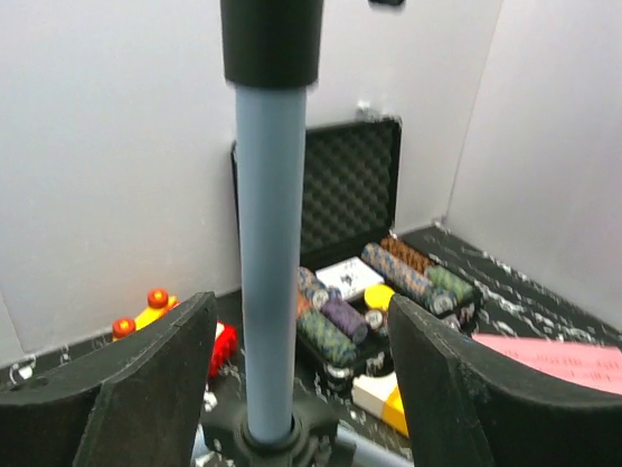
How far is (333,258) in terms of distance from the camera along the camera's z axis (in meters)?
0.73

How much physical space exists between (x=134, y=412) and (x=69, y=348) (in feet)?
1.90

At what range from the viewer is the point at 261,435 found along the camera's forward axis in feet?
0.59

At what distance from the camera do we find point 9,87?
0.43 metres

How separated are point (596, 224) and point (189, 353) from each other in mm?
745

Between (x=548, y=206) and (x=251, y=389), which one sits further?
(x=548, y=206)

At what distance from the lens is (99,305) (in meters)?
0.58

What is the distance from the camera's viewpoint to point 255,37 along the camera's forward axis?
0.10 metres

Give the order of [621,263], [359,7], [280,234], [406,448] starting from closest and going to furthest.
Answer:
[280,234] → [406,448] → [359,7] → [621,263]

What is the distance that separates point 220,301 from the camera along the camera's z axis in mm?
665

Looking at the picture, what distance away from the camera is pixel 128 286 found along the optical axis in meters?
0.59

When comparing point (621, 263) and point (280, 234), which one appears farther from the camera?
point (621, 263)

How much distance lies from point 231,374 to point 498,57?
0.68 meters

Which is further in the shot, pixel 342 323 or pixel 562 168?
pixel 562 168

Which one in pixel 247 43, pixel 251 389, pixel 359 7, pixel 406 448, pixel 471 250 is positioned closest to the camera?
pixel 247 43

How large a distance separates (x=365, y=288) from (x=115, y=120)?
0.41 meters

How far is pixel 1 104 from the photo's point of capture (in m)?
0.43

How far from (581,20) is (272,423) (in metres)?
0.73

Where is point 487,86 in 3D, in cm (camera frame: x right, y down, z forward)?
(31.5, -26.2, 79.3)

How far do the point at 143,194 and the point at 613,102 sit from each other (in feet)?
2.17

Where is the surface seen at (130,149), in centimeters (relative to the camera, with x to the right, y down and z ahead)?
(-21.3, -9.9, 51.7)

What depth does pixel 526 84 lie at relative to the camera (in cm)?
73.2

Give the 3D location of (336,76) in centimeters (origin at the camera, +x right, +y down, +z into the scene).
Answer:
(3.7, -22.8, 64.8)
